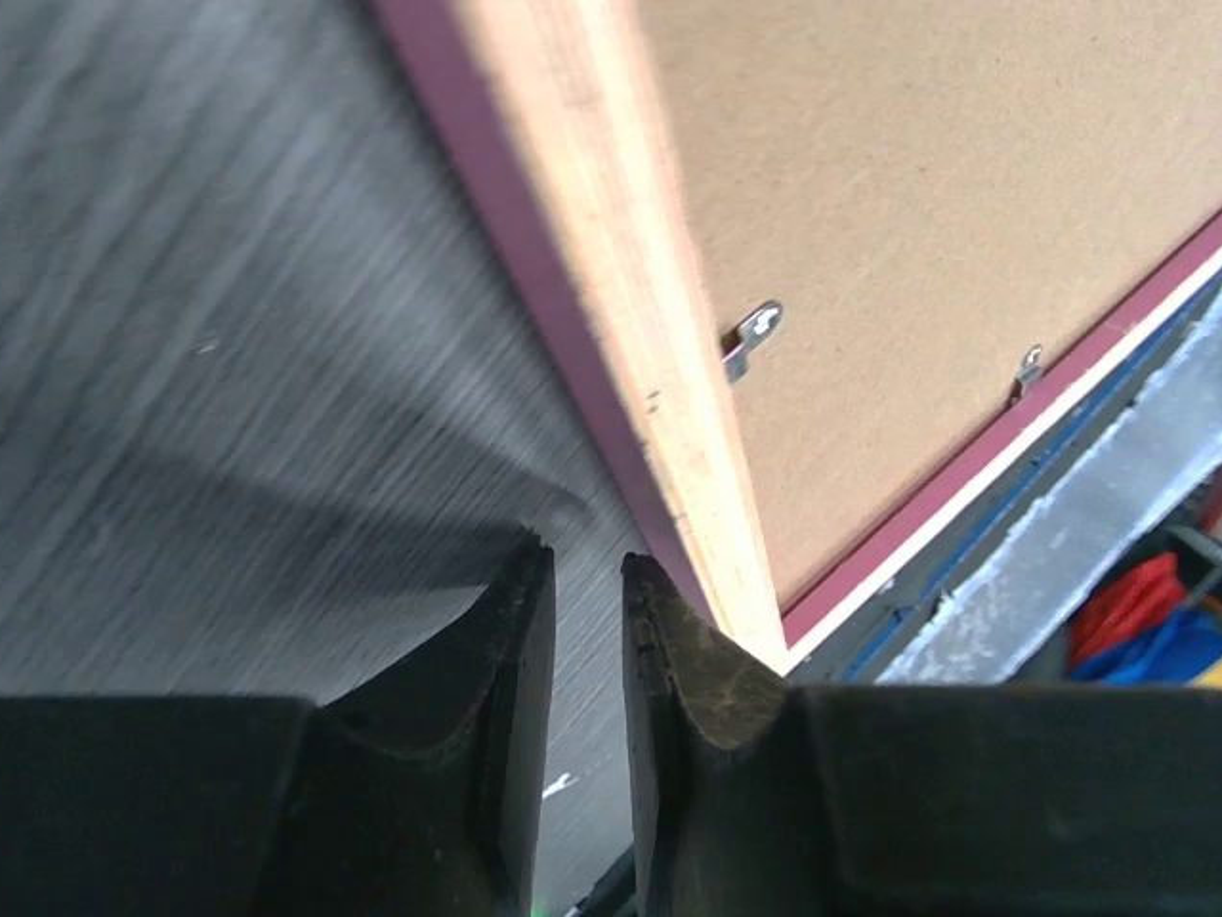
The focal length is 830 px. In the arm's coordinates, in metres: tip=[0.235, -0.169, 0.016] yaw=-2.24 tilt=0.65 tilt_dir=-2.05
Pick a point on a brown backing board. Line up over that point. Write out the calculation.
Brown backing board: pixel (953, 167)
Where the gripper would land: (564, 543)
Error right in the image ≈ 0.090 m
Error up in the image ≈ 0.049 m
Image right, in the arm's axes = (cos(yaw), sin(yaw)) = (cos(-2.24), sin(-2.24)) = (-0.620, -0.784)
Image up, in the arm's axes = (-sin(yaw), cos(yaw)) = (0.784, -0.620)
Move = error right × image right + error up × image up = 0.090 × (-0.620, -0.784) + 0.049 × (0.784, -0.620) = (-0.017, -0.101) m
Goal = tip + move = (0.235, -0.169) + (-0.017, -0.101) = (0.218, -0.270) m
Distance to move = √((-0.017)² + (-0.101)²) = 0.102 m
Lined up before the move (within 0.02 m)? 0.102 ≥ 0.02, so no
